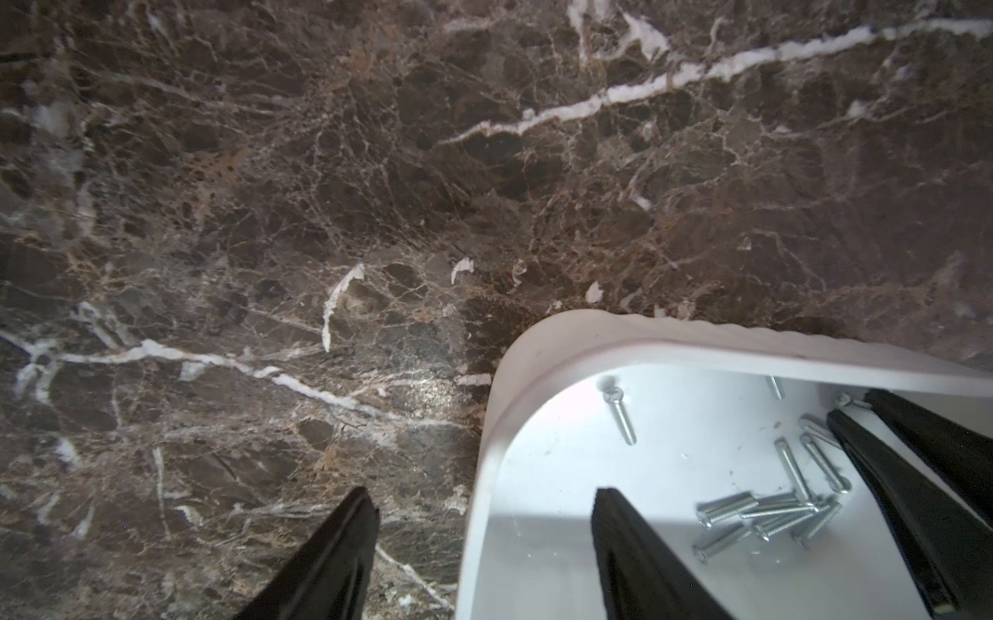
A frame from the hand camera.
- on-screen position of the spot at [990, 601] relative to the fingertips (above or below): Below.
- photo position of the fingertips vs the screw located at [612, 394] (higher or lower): Lower.
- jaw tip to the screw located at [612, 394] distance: 4.0 inches.
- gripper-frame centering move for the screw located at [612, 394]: 2.5 inches to the right, then 1.0 inches down.
